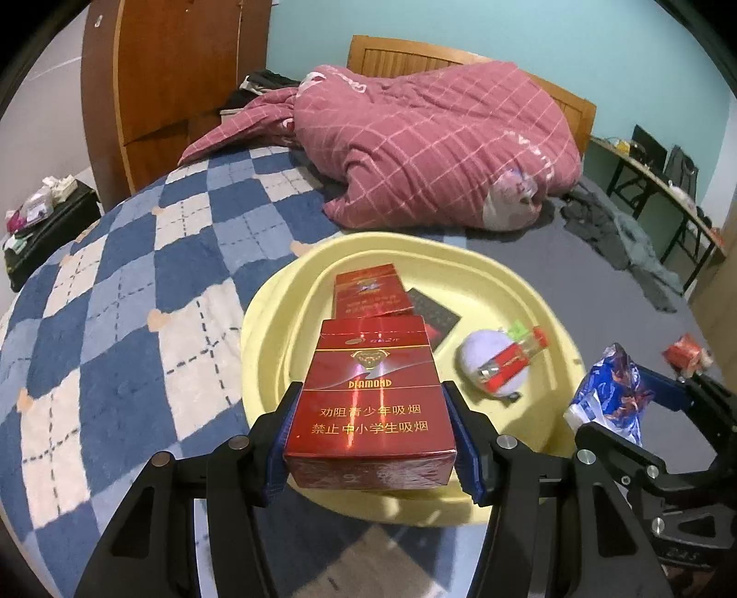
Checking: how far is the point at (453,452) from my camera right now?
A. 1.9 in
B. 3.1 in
B. 3.1 in
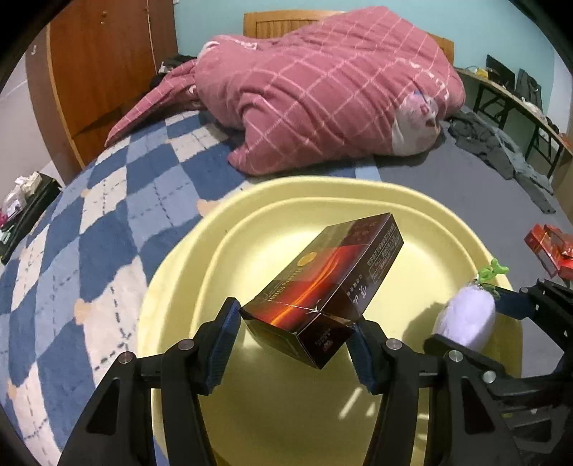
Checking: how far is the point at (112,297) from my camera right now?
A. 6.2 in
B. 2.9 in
A. 6.2 in
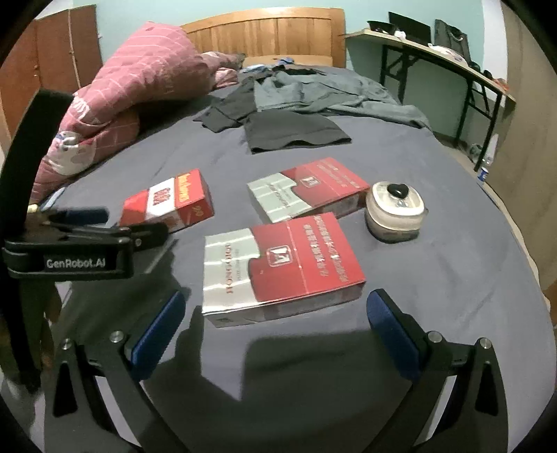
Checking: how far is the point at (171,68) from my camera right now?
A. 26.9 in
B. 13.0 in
B. 13.0 in
